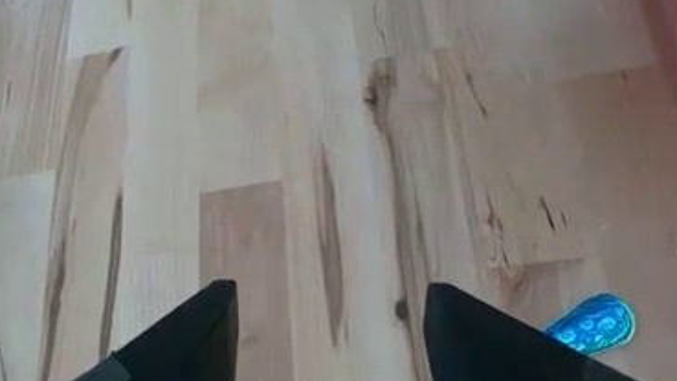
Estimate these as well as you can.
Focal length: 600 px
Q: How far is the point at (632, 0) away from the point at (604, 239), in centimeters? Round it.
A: Looks like 12 cm.
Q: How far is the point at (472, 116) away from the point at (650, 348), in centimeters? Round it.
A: Looks like 12 cm.
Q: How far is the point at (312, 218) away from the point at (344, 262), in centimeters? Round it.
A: Looks like 3 cm.
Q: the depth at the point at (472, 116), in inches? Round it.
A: Somewhere near 11 in.
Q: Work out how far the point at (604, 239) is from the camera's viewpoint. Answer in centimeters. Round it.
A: The camera is 25 cm from the point at (604, 239).
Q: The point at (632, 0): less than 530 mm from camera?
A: yes
